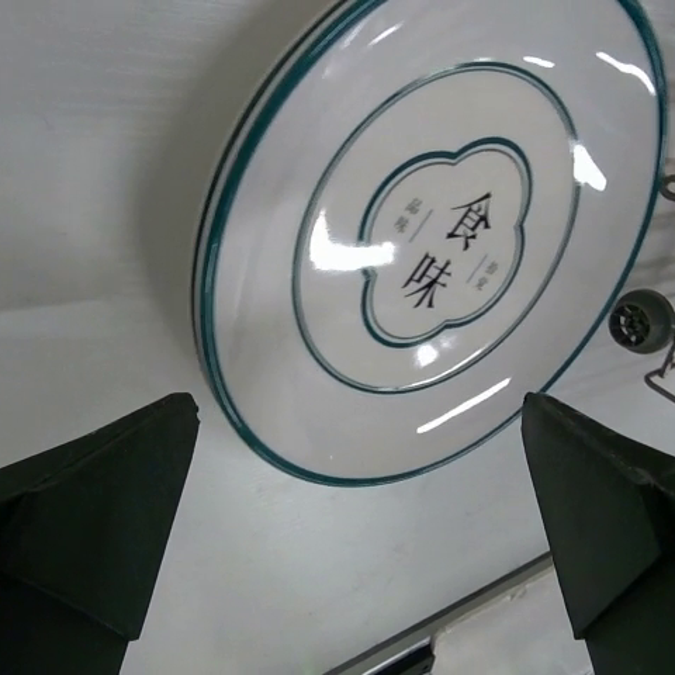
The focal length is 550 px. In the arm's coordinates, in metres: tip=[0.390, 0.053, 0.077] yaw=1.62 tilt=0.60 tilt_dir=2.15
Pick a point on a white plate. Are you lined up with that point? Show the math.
White plate: at (431, 203)
Where the gripper would land if lowered vertically: (282, 321)
Offset right in the picture ≈ 0.060 m
Offset up in the picture ≈ 0.028 m
Picture right, in the arm's axes = (cos(yaw), sin(yaw)) = (cos(1.62), sin(1.62)) = (-0.049, 0.999)
Picture up, in the arm's axes = (-sin(yaw), cos(yaw)) = (-0.999, -0.049)
Move = offset right * picture right + offset up * picture up = 0.060 * (-0.049, 0.999) + 0.028 * (-0.999, -0.049) = (-0.031, 0.059) m
Target = tip + move = (0.390, 0.053) + (-0.031, 0.059) = (0.359, 0.112) m
Distance to move = sqrt((-0.031)^2 + 0.059^2) = 0.067 m
Lined up (within 0.02 m)? 0.067 >= 0.02, so no
